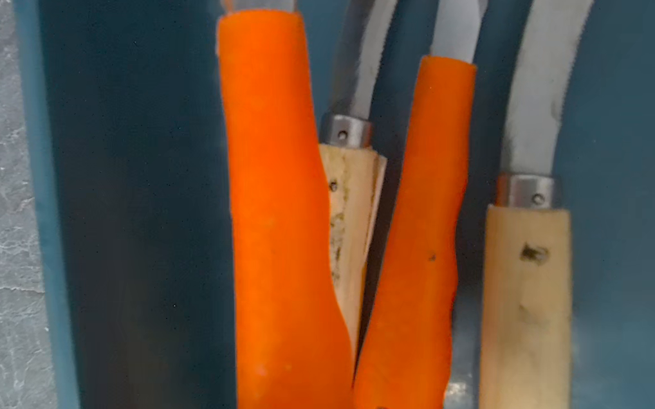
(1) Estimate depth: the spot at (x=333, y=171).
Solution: Approx. 5.0 inches.
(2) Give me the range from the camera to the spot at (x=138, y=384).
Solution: Approx. 4.4 inches.
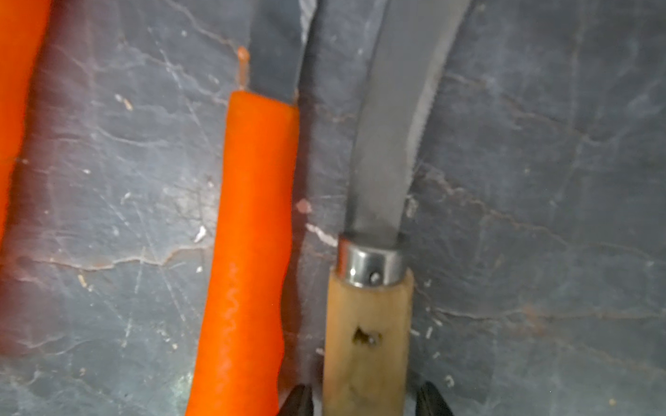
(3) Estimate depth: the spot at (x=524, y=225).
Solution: Approx. 3.0 inches.
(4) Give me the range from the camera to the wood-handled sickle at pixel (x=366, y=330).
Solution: Approx. 2.7 inches.
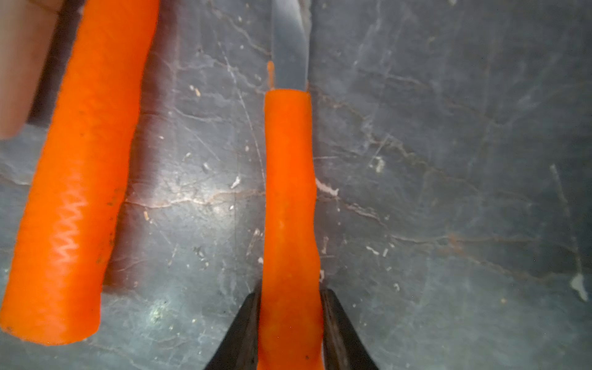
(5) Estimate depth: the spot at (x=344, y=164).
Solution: Approx. 3.2 inches.
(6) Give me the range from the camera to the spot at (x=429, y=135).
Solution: Approx. 3.1 inches.
